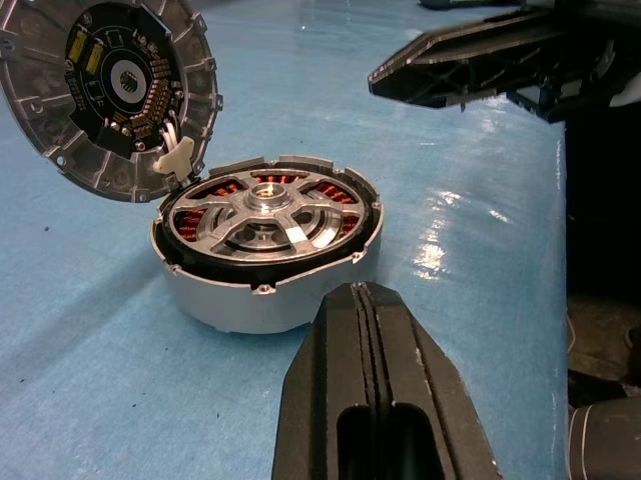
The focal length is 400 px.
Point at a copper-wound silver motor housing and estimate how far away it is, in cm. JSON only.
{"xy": [263, 237], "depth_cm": 15.5}
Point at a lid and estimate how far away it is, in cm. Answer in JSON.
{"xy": [107, 82], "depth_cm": 14.2}
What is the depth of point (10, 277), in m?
0.194
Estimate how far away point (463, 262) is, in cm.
19.1
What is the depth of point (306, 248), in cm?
14.7
